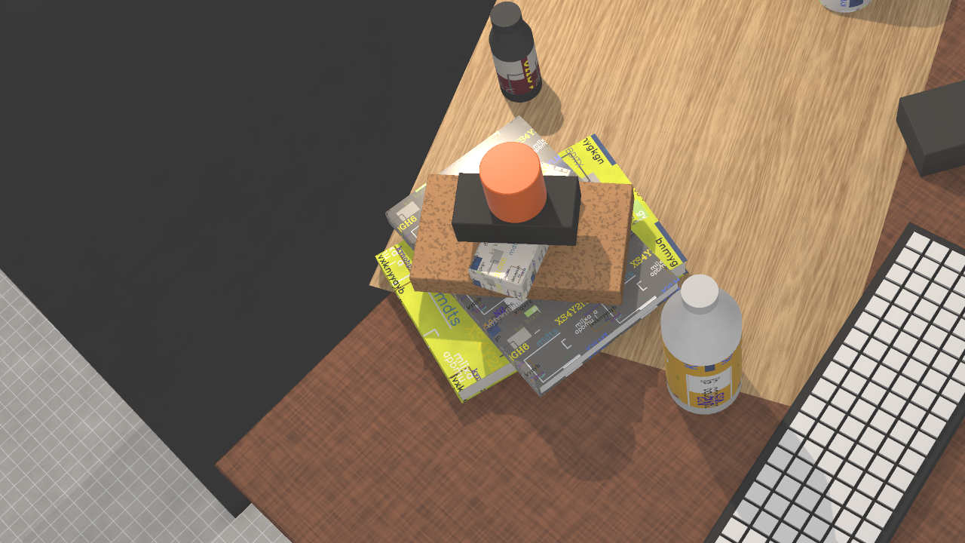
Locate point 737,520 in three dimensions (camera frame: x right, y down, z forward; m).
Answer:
(0.219, 0.214, 1.298)

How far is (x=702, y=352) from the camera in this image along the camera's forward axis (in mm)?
1246

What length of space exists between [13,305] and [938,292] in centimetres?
158.6

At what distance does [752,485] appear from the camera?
130.7 cm

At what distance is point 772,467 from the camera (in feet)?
4.315

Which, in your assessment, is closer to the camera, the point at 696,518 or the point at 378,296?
the point at 696,518

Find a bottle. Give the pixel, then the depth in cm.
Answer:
[514,53], 146.9 cm

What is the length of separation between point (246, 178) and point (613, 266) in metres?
0.543

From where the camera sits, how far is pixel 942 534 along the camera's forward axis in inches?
50.43

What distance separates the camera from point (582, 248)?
1371 mm

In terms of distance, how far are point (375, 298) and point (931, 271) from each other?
939mm

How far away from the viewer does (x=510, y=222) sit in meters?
1.317

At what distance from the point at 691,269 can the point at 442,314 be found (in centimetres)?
23.8

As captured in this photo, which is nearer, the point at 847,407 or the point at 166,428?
the point at 847,407

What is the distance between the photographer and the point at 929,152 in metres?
1.400

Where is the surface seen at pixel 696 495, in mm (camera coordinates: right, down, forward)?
(187, 196, 1328)

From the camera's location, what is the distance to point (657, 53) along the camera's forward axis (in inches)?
60.85
